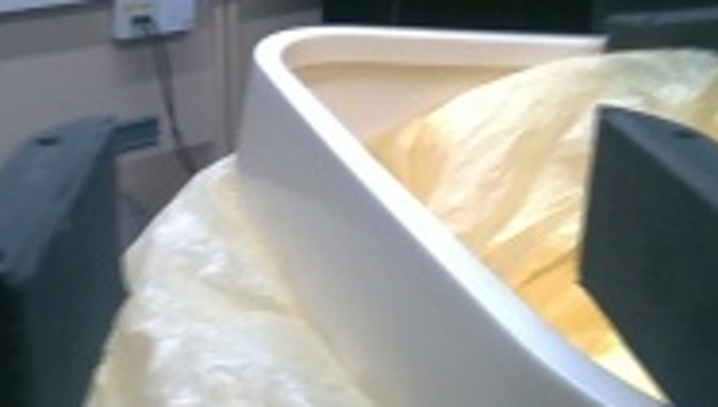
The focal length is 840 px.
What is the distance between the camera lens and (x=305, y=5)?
1789mm

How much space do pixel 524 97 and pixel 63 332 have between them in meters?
0.182

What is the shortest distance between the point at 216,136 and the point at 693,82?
159.5 cm

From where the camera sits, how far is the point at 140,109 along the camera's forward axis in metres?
1.628

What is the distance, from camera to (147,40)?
1580mm

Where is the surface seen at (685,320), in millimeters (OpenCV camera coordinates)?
(32, 11, 88)

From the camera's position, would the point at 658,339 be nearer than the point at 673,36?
Yes

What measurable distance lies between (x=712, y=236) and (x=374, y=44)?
0.580 ft

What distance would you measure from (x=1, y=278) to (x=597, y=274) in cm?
7.4

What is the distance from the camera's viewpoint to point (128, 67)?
5.167ft

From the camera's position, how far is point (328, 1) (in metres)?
1.525

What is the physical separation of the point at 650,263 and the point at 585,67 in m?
0.162

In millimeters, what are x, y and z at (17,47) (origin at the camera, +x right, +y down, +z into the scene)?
(-612, -277, 1417)

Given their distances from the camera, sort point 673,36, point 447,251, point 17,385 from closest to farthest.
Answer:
point 17,385
point 447,251
point 673,36

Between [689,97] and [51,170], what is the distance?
19.3 cm

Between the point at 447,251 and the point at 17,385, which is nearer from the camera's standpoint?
the point at 17,385

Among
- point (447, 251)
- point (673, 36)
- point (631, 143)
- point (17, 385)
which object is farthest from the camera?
point (673, 36)

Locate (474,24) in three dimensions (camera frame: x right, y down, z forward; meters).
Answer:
(0.212, -0.339, 1.582)

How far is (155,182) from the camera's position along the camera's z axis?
79.75 inches

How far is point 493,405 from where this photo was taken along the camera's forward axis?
0.101 m

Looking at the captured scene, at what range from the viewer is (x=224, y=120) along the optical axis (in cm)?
177.0

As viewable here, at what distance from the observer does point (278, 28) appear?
1.763m
